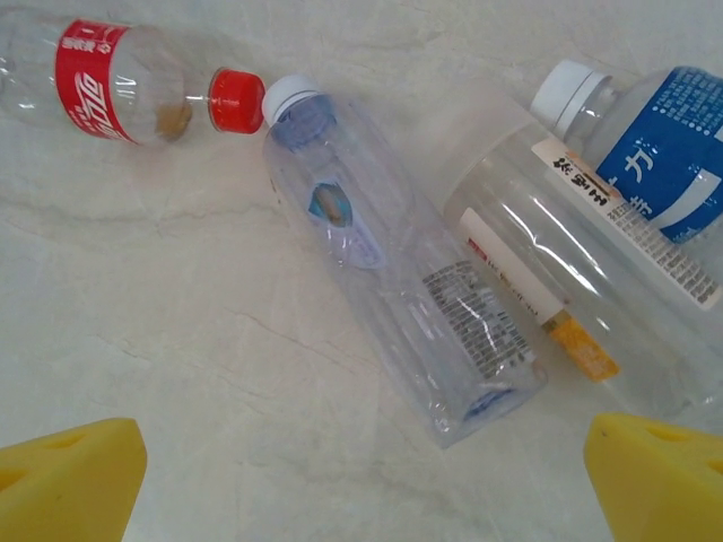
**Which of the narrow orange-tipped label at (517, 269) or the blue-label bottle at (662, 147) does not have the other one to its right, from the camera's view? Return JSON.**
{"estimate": "the blue-label bottle"}

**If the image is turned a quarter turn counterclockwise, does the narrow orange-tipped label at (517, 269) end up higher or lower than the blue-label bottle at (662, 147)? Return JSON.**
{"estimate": "lower"}

